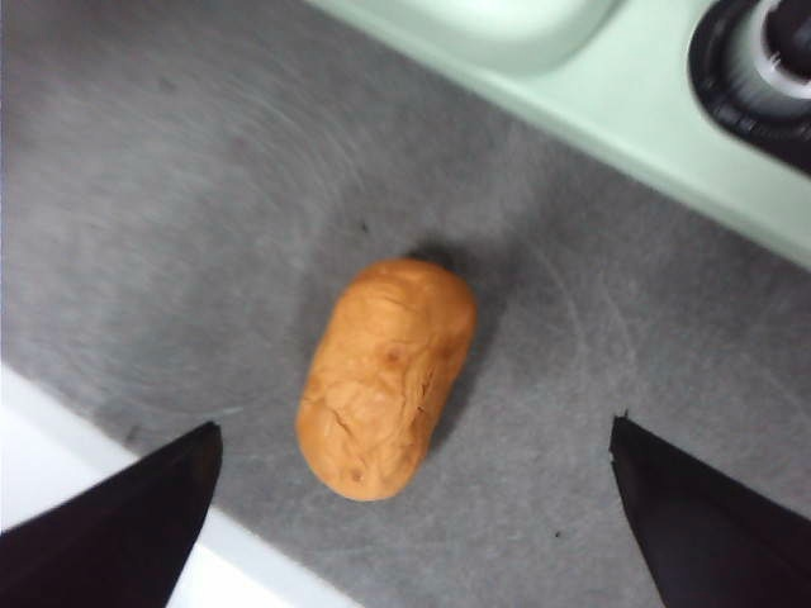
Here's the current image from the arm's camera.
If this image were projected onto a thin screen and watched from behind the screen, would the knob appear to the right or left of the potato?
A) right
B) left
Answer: B
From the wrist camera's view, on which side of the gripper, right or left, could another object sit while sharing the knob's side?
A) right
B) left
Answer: A
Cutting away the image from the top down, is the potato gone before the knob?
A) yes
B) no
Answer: B
